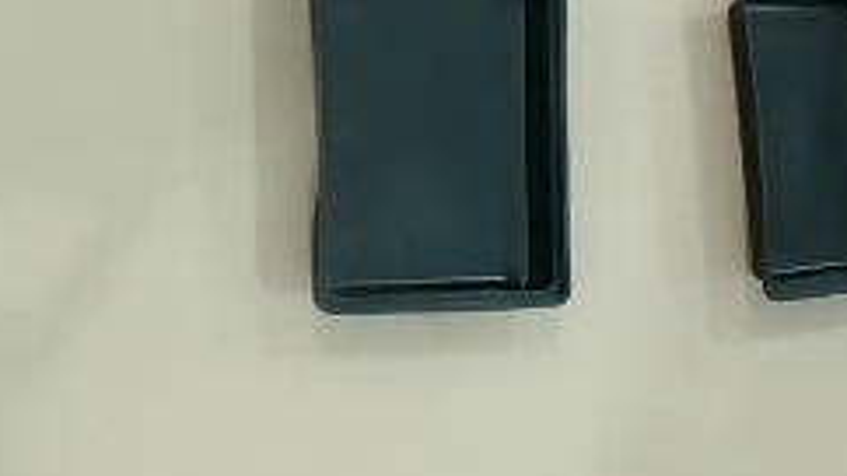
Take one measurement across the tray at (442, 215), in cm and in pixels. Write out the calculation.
True size ≈ 12.9 cm
Opposite edges: (321, 122), (566, 119)
Apparent size = √((566 − 321)² + (122 − 119)²) = 245 px
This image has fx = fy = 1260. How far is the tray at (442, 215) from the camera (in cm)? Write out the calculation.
Depth = focal length × true size ÷ apparent size = 1260 × 12.9 ÷ 245 = 66.3 cm
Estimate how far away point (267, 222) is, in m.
0.63
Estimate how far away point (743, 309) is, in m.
0.73
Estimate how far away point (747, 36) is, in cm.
70.0
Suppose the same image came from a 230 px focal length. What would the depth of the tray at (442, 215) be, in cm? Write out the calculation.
Depth = focal length × true size ÷ apparent size = 230 × 12.9 ÷ 245 = 12.1 cm
